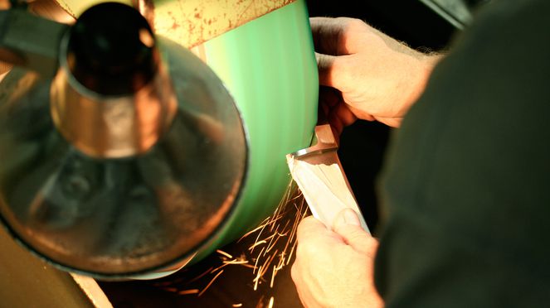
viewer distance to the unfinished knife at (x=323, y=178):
80.3 centimeters.
